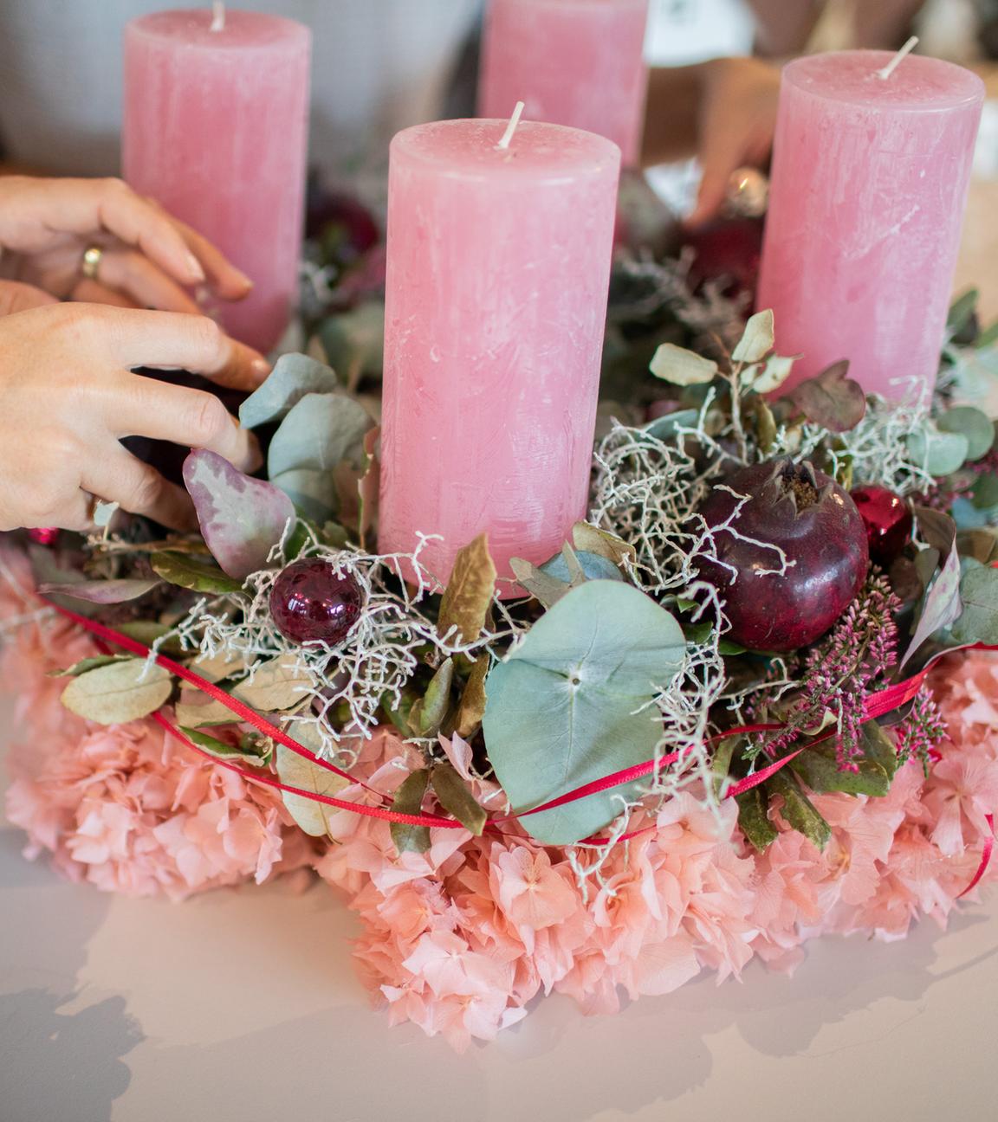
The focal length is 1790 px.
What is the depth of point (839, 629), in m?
0.571
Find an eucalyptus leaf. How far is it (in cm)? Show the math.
Position in the image: (580, 704)
Edge pixels: (528, 829), (629, 584)
Span in pixels = √((629 − 528)² + (829 − 584)²) = 265 px
Real span ≈ 8.0 cm
Distance = focal length × real span / span in pixels = 1790 × 8.0 / 265 = 54.0 cm
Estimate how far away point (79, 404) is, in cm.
55.9
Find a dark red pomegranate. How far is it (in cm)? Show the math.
Position in the image: (805, 549)
Edge pixels: (782, 650), (787, 459)
Span in pixels = √((787 − 782)² + (650 − 459)²) = 191 px
Real span ≈ 6.0 cm
Distance = focal length × real span / span in pixels = 1790 × 6.0 / 191 = 56.2 cm
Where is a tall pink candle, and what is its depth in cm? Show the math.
Position in the image: (493, 336)
Edge pixels: (446, 578), (503, 124)
Span in pixels = √((503 − 446)² + (578 − 124)²) = 458 px
Real span ≈ 14.0 cm
Distance = focal length × real span / span in pixels = 1790 × 14.0 / 458 = 54.7 cm
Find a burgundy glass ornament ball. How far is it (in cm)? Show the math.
Position in the image: (314, 602)
Edge pixels: (270, 596), (361, 609)
Span in pixels = √((361 − 270)² + (609 − 596)²) = 92 px
Real span ≈ 2.9 cm
Distance = focal length × real span / span in pixels = 1790 × 2.9 / 92 = 56.4 cm
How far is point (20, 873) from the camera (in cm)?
61.2
